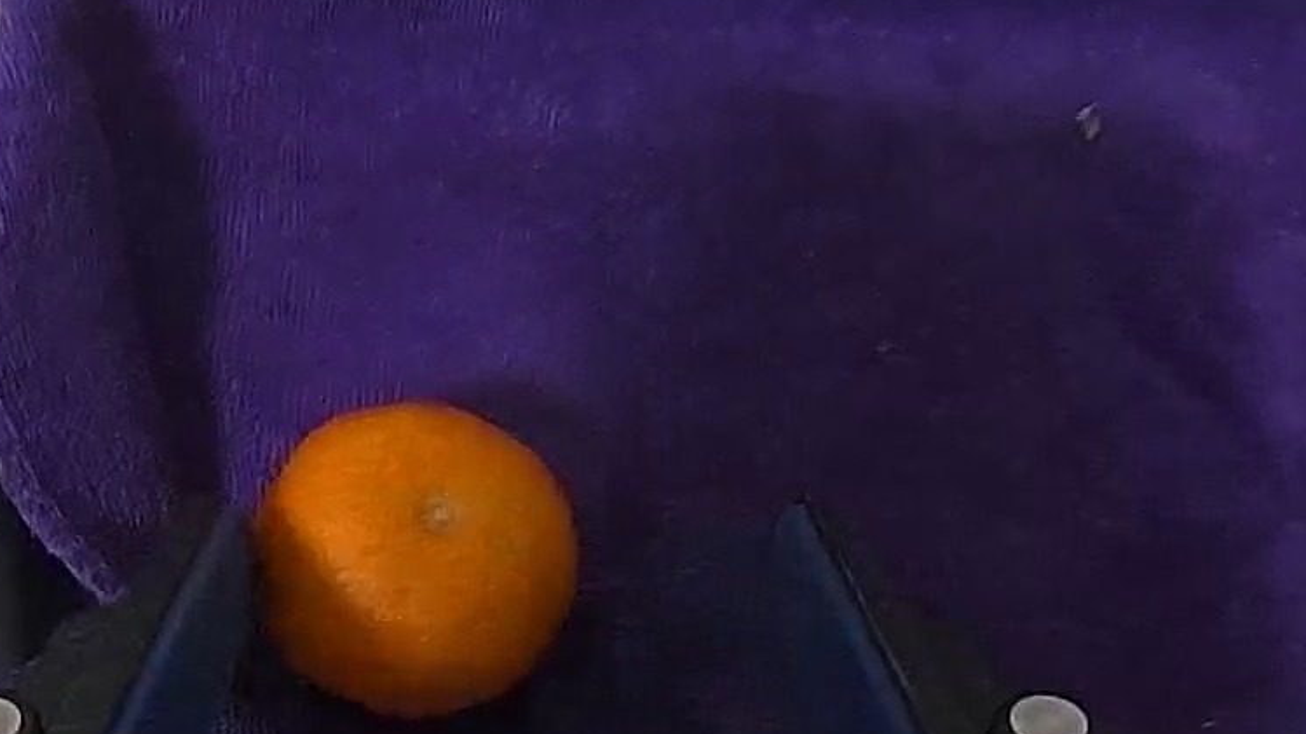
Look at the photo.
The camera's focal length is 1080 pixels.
From the viewpoint of this photo, the small orange at (421, 551) is 12.0 cm away.
The small orange at (421, 551) measures 3.9 cm across.
Measured point to point, the purple towel at (963, 213) and the small orange at (421, 551) are 12.0 cm apart.
